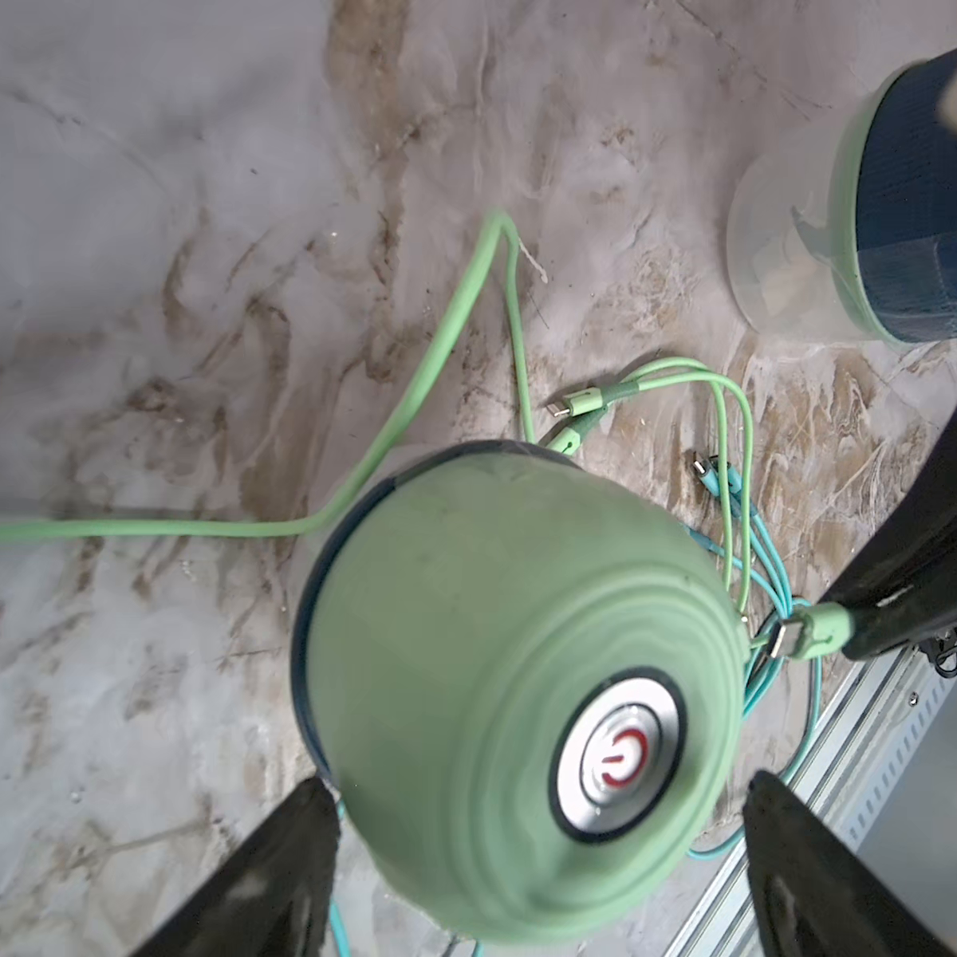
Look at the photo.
Q: What horizontal-and-vertical displacement aligns the gripper with the mint green dome-shaped plastic grinder at (520, 643)? Use millimeters.
A: 3 millimetres to the left, 33 millimetres up
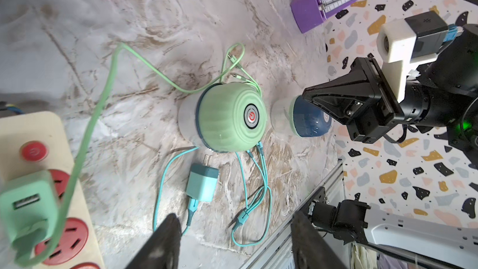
Q: What horizontal-and-vertical displacement aligns the gripper with the power strip at (10, 132)? Use millimeters.
A: 185 millimetres to the left, 1 millimetre up
